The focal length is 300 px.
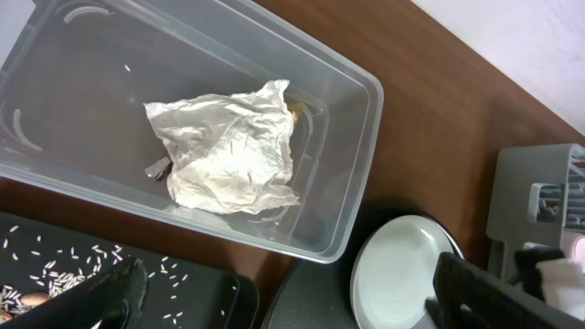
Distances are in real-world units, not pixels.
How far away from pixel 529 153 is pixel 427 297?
11.80 inches

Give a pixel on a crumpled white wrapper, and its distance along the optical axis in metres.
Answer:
(228, 150), 0.284 metres

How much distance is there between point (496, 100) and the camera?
0.55 metres

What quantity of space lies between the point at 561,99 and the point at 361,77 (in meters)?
0.55

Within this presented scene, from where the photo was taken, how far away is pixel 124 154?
0.29 metres

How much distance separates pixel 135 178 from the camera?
0.965 feet

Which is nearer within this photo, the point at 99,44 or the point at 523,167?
the point at 99,44

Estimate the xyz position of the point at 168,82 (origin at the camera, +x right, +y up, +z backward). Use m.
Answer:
(-0.132, 0.088, -0.313)

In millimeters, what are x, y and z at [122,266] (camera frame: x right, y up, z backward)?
(-48, -29, -83)

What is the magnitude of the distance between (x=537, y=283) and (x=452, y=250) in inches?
7.05

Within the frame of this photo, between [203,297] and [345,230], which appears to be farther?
[203,297]

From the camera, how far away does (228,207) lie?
298 mm

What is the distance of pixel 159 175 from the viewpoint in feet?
0.96

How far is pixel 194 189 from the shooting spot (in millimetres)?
276

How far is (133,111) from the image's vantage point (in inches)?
11.71

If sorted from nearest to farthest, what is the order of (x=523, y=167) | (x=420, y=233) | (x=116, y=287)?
(x=116, y=287)
(x=420, y=233)
(x=523, y=167)

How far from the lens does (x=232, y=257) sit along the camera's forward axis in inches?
13.07

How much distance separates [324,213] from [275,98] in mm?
130
